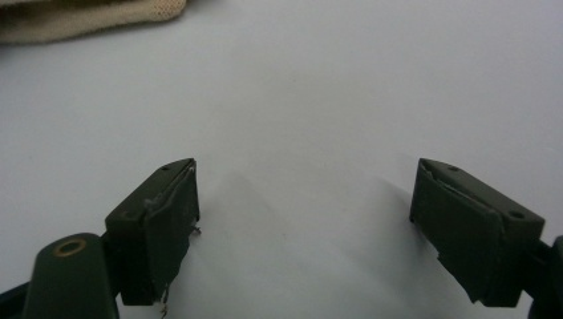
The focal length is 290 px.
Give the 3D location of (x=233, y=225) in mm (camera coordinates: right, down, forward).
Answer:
(-19, 26, 113)

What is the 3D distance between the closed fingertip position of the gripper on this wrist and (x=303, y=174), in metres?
0.011

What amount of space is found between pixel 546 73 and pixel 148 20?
0.220 meters

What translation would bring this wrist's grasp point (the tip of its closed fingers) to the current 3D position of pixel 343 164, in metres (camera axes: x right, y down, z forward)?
(0.018, -0.004, 0.014)

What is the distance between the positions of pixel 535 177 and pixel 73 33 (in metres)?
0.240

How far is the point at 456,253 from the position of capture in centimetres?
7.3

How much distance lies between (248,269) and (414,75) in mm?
125

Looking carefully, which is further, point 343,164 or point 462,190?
point 343,164

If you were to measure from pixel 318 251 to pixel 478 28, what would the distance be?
0.538 feet

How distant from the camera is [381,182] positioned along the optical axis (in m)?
0.122

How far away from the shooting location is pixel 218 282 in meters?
0.103

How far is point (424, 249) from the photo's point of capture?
0.322 ft

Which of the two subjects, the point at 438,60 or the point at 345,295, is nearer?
the point at 345,295

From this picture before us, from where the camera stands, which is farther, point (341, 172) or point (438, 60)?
point (438, 60)

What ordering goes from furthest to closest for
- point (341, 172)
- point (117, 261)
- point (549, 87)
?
point (549, 87) → point (341, 172) → point (117, 261)

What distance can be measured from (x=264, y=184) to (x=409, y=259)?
6.2 cm

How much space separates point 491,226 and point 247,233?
0.078 meters

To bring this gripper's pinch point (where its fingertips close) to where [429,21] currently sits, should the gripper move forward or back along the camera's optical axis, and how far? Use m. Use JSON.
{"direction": "forward", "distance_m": 0.058}

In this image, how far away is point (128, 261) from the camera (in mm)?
62

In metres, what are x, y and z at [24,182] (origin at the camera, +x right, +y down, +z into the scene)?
(-0.107, 0.010, 0.120)

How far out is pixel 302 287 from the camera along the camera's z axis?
0.103 metres

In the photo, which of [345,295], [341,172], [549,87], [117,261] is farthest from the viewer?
[549,87]

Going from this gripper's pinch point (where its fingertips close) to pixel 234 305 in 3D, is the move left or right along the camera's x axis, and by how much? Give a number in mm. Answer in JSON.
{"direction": "left", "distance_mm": 25}

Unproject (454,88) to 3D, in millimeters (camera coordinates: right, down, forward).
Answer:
(89, -36, 146)

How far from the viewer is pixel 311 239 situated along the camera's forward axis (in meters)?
0.111

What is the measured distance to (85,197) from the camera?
0.385 ft

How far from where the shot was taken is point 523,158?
0.421 feet
